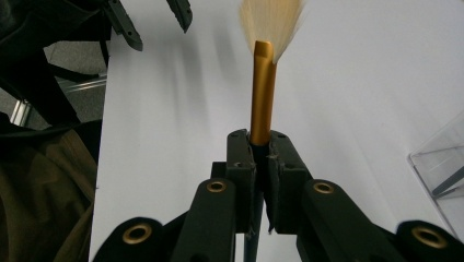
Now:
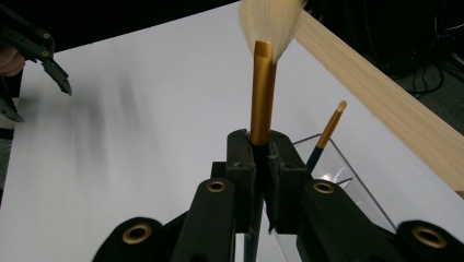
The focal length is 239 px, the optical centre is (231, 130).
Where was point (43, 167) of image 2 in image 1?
[139, 88]
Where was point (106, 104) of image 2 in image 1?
[203, 32]
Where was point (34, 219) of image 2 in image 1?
[134, 139]
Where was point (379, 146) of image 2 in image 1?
out of view
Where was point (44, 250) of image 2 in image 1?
[147, 171]
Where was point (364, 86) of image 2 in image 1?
out of view
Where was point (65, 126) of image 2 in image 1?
[159, 50]
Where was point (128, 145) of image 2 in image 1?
[232, 77]
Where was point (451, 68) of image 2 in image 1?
out of view
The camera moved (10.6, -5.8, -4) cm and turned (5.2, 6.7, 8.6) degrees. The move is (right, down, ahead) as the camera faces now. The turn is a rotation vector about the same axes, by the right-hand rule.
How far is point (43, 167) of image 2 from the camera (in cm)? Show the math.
Match in image 1: (139, 88)
Lens distortion: small
With the camera's turn undone = (139, 88) rotated by (-5.2, -6.7, -8.6) degrees = (102, 125)
Disparity in x = 102 - 43 = 59 px
Pixels from centre = 102 - 231 = -129 px
Depth = (focal length * move right - pixels from centre * move ahead) / disparity = (239 * 10.6 - (-129) * (-4)) / 59 = (2533.4 - 516) / 59 = 2017.4 / 59 = 34.2 cm
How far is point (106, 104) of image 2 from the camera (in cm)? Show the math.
Match in image 1: (203, 32)
Lens distortion: small
With the camera's turn undone = (203, 32) rotated by (-5.2, -6.7, -8.6) degrees = (163, 62)
Disparity in x = 163 - 106 = 57 px
Pixels from centre = 163 - 231 = -68 px
Depth = (focal length * move right - pixels from centre * move ahead) / disparity = (239 * 10.6 - (-68) * (-4)) / 57 = (2533.4 - 272) / 57 = 2261.4 / 57 = 39.7 cm
